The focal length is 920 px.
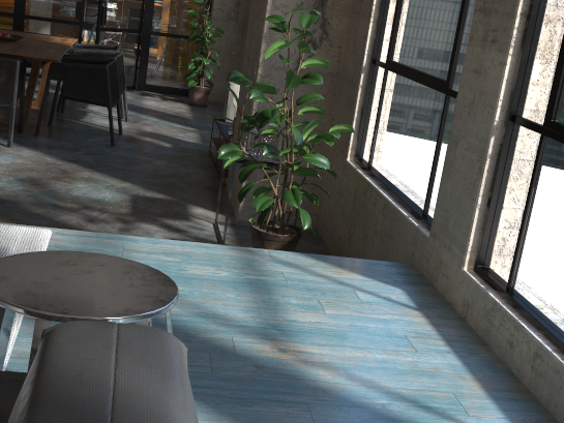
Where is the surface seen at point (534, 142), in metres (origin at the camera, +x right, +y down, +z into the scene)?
(0.93, -0.25, 3.45)

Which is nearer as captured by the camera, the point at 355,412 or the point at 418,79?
the point at 355,412

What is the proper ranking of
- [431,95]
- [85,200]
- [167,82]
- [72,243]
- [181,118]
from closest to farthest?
1. [72,243]
2. [431,95]
3. [85,200]
4. [181,118]
5. [167,82]

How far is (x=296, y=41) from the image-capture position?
6286 millimetres

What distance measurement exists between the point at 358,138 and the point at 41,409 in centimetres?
497

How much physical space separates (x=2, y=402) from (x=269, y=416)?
1.11 m

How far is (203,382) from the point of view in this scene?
9.09ft

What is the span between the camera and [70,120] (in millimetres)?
9559

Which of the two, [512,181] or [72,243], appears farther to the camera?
[72,243]

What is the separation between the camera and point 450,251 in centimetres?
395

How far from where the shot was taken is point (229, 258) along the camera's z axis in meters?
4.06

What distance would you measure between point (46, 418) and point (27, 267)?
45.0 inches

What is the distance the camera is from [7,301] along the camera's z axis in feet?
6.17

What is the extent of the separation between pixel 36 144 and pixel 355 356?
564 centimetres

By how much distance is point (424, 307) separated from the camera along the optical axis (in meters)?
3.79

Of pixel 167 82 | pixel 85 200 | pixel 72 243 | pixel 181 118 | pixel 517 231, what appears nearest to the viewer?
pixel 517 231

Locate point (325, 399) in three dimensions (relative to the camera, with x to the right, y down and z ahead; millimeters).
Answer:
(131, 572, 2783)

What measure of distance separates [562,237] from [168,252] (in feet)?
5.51

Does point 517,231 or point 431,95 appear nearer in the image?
point 517,231

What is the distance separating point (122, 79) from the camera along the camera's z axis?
31.6 feet

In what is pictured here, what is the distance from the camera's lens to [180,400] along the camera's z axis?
1120 mm

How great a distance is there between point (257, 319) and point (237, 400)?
71 centimetres

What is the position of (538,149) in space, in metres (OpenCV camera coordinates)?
(0.93, -0.22, 3.38)
